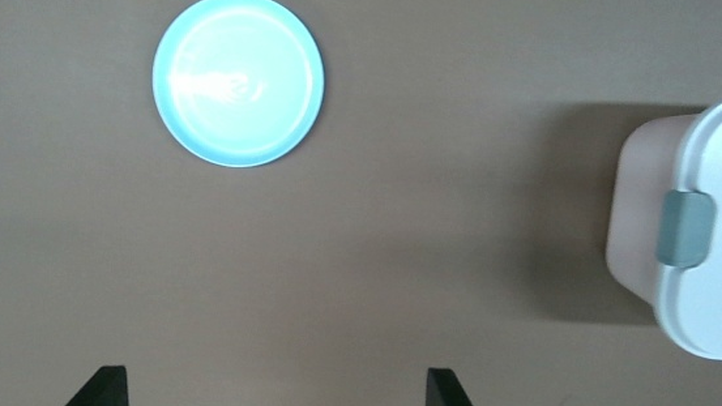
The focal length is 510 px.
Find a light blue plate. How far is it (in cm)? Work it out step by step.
Pixel: (239, 69)
Endpoints: (153, 80), (323, 80)
Span in pixels = 323 − 153 = 170 px
True span ≈ 18.6 cm
Depth = focal length × true span / span in pixels = 510 × 18.6 / 170 = 55.8 cm
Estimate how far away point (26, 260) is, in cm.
60.8
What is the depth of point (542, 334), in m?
0.61
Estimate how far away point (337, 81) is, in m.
0.56
